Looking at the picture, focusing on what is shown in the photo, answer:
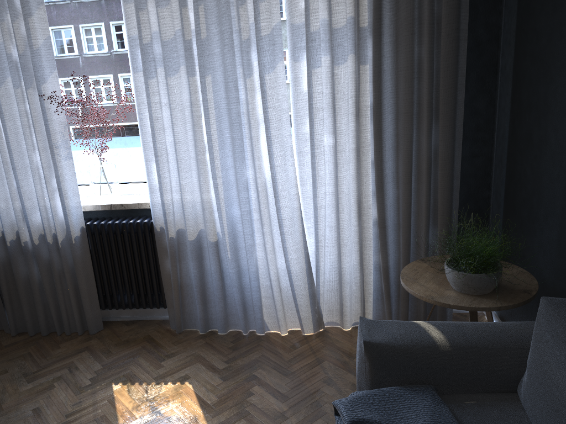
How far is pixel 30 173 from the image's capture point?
2956 mm

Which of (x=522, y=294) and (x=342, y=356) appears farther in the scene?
(x=342, y=356)

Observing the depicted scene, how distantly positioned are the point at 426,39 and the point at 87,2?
2.04 m

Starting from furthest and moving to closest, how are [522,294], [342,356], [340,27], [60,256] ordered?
1. [60,256]
2. [342,356]
3. [340,27]
4. [522,294]

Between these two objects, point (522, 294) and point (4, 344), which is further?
point (4, 344)

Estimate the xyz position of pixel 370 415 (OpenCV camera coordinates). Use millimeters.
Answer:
(298, 665, 1664)

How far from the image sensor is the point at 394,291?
9.90 feet

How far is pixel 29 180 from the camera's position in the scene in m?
2.96

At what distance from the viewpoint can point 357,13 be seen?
99.6 inches

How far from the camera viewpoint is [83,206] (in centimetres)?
312

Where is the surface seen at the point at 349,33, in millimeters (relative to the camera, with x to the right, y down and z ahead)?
(351, -991, 2603)

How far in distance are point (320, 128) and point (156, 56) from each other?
990 millimetres

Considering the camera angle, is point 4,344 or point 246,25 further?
point 4,344

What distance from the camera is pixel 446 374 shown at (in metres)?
1.79

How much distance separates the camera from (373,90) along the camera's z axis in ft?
8.65

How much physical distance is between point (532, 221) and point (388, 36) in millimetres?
1195

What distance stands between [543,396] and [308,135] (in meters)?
1.77

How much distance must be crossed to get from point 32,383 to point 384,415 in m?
2.05

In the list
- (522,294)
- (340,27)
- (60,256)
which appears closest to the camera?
(522,294)

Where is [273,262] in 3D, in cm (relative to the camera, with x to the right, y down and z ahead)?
(-5, 26, 293)

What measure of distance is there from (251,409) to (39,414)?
3.51ft

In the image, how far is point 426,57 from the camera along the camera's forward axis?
2.55 metres

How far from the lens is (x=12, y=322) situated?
3.22 meters
